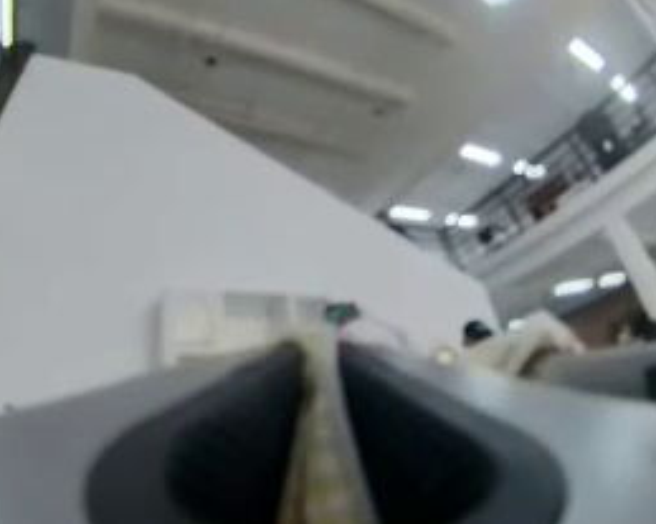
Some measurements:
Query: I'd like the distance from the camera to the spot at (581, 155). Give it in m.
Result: Roughly 4.51 m.
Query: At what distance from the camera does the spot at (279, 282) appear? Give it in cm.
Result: Roughly 247 cm.
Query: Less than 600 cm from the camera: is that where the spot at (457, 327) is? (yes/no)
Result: Yes.
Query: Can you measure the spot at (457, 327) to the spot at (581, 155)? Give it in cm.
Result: Roughly 328 cm.
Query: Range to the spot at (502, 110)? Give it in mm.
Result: Roughly 6104 mm.
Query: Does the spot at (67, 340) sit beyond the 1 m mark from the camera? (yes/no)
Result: Yes.
